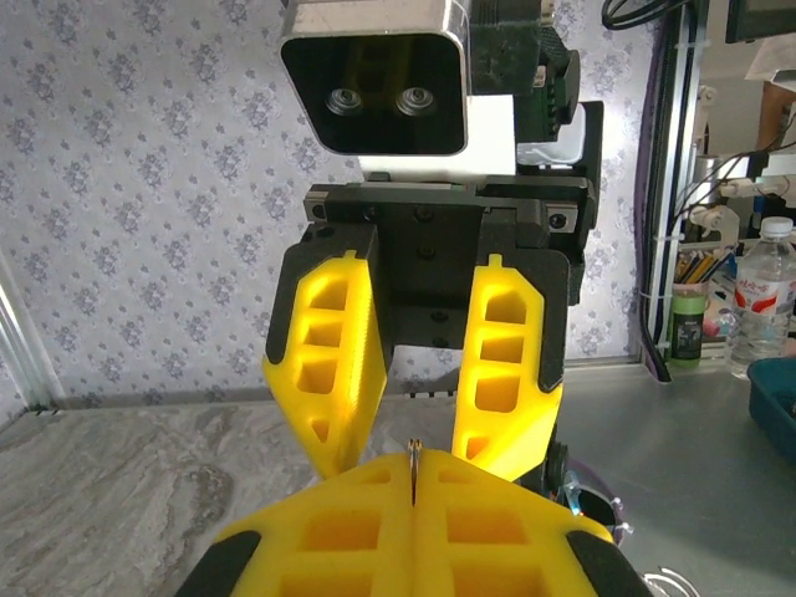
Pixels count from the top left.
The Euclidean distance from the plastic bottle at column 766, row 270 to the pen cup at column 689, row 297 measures 10.4 cm.
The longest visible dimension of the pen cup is 12.4 cm.
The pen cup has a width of 4.6 cm.
